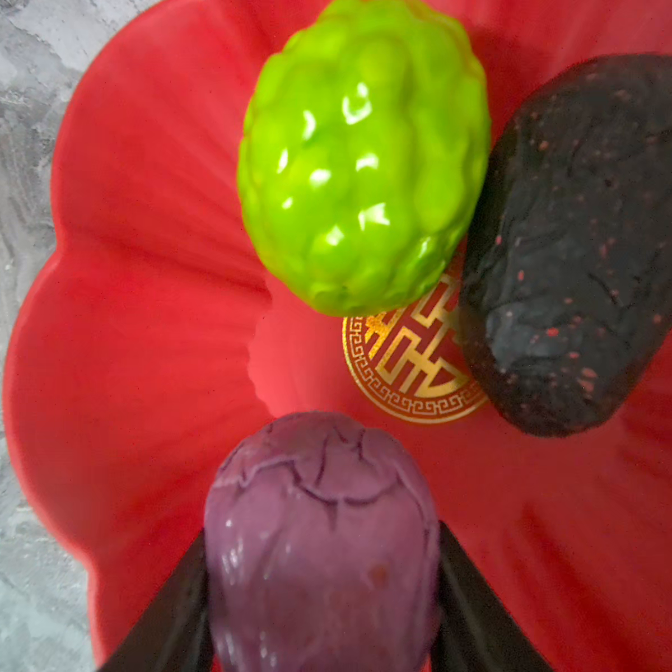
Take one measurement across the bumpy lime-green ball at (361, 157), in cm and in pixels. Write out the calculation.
Actual size ≈ 5.8 cm
Edge pixels: (239, 157), (486, 157)
Size in the image = 486 - 239 = 247 px
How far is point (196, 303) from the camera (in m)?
0.140
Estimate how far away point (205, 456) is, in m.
0.134
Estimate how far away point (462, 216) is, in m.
0.086
